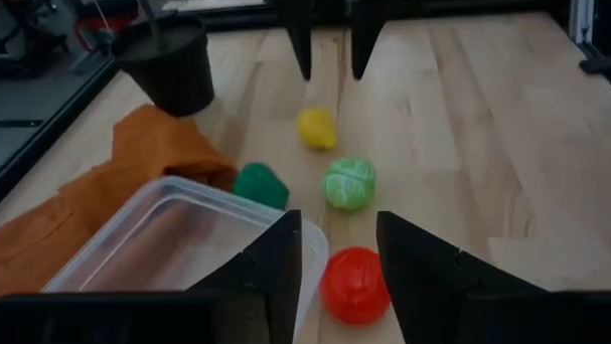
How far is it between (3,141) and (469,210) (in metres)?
2.588

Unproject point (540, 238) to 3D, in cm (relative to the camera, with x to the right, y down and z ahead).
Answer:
(20.0, 5.7, 27.2)

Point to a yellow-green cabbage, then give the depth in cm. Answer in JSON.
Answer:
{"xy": [349, 182], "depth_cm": 29.0}

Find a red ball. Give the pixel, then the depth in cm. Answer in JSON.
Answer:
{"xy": [354, 284], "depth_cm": 22.6}

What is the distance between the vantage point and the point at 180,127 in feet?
1.140

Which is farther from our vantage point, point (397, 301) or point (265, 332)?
point (397, 301)

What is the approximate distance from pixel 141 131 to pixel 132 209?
0.190m

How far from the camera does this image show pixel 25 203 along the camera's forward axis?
1.243 ft

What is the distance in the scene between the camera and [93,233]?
0.304m

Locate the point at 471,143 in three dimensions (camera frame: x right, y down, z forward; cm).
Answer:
(18.3, -3.2, 35.4)

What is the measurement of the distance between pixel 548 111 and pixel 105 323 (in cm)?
46.5

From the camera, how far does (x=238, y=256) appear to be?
7.3 cm

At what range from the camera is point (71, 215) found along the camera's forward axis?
0.340m

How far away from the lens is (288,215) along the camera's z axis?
0.102 meters

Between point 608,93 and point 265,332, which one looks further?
point 608,93

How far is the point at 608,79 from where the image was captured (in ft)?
1.307

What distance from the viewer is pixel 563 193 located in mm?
298

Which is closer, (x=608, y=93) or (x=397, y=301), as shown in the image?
(x=397, y=301)

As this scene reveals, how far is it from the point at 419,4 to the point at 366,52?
0.345 m
